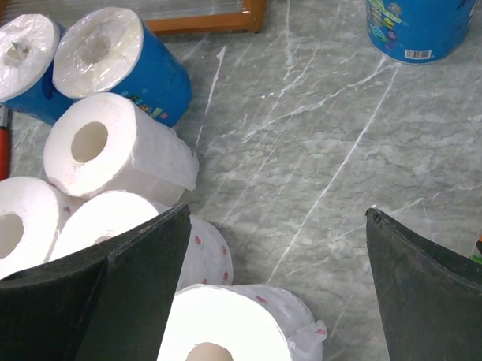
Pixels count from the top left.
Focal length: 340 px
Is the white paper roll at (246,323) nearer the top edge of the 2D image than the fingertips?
No.
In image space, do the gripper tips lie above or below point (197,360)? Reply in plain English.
The gripper tips appear above point (197,360) in the shot.
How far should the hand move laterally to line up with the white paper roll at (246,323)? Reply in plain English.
With respect to the gripper tips, the lateral displacement of the white paper roll at (246,323) is 2.1 centimetres left.
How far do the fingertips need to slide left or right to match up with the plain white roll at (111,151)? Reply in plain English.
Measured left/right from the fingertips, the plain white roll at (111,151) sits 15.2 centimetres left.
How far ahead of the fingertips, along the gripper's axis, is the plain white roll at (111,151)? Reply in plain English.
Along the tool axis, the plain white roll at (111,151) sits beyond the tool tip by 12.7 centimetres.
